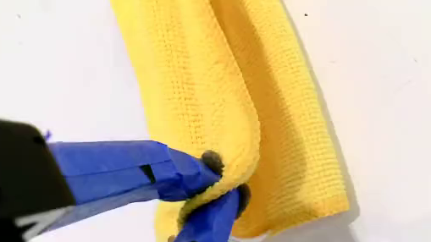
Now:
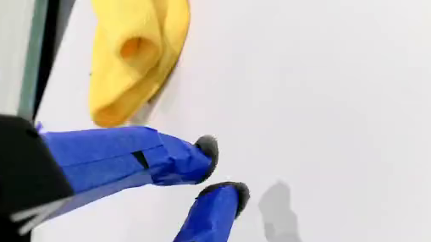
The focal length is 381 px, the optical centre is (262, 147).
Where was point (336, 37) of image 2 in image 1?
out of view
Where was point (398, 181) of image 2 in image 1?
out of view
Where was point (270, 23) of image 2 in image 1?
out of view
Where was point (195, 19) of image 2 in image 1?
out of view
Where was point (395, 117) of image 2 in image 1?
out of view
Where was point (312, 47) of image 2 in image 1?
out of view
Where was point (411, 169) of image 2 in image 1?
out of view
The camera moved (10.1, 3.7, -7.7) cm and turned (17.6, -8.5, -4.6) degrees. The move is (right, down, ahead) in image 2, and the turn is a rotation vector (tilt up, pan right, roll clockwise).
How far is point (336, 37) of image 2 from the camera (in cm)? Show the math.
In image 1: out of view, so can't triangulate
Estimated depth ≈ 14.7 cm
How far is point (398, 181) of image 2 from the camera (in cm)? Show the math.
In image 1: out of view, so can't triangulate
Estimated depth ≈ 11.7 cm
